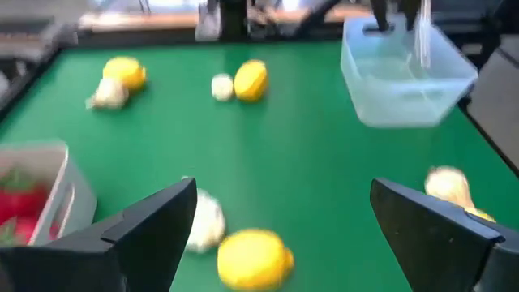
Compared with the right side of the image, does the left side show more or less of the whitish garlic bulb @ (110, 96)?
more

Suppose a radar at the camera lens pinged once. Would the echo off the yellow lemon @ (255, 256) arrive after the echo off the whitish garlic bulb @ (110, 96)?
no

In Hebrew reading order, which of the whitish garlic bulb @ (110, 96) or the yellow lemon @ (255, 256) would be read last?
the whitish garlic bulb

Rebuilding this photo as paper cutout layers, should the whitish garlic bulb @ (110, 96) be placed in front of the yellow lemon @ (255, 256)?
no

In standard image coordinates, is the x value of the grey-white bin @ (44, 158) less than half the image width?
yes

